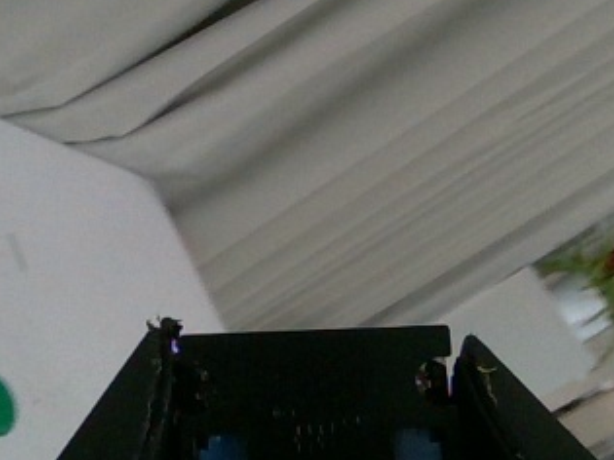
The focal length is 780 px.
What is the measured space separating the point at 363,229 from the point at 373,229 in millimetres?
27

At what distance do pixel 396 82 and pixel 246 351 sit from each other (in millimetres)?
934

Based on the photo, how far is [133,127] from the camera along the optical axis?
2.753 feet

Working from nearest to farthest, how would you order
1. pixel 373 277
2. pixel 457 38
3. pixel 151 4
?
1. pixel 151 4
2. pixel 457 38
3. pixel 373 277

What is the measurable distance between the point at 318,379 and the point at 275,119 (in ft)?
2.951

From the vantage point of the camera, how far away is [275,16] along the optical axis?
28.97 inches

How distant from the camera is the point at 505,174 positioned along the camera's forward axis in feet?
4.749

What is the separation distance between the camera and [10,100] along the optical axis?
70.7 centimetres

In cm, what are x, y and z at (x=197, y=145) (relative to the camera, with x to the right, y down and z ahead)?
(-13.3, -10.3, 93.5)

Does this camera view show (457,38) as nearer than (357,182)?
Yes

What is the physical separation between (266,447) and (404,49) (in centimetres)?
91.5

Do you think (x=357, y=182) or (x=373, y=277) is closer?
(x=357, y=182)

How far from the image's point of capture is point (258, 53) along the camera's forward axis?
834 millimetres

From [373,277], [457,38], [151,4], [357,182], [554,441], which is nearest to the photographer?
[554,441]

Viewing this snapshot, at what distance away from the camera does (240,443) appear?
89 mm

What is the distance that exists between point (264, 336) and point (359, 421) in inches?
0.56

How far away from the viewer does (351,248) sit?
54.88 inches

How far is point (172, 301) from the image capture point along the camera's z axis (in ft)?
3.049

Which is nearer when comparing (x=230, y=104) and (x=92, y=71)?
(x=92, y=71)

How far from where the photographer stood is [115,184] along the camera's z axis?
97.3 cm

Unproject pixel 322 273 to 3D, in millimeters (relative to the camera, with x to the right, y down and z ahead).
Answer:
(26, 78, 1435)

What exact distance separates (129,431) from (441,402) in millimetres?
36

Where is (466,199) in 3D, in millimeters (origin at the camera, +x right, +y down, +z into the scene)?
(291, -57, 1465)
